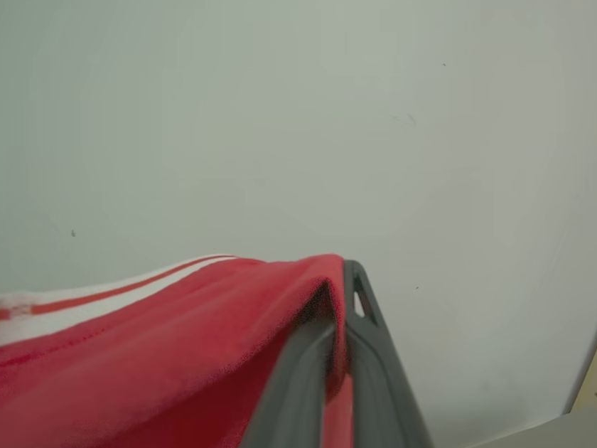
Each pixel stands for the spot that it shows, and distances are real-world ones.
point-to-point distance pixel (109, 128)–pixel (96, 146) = 2.3 cm
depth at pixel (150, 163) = 38.9 cm
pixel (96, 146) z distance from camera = 37.5 cm
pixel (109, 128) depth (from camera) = 37.3 cm
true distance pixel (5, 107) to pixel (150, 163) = 13.2 cm
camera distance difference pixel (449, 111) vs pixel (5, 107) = 9.7 cm
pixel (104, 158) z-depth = 37.9 cm
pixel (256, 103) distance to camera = 39.5 cm
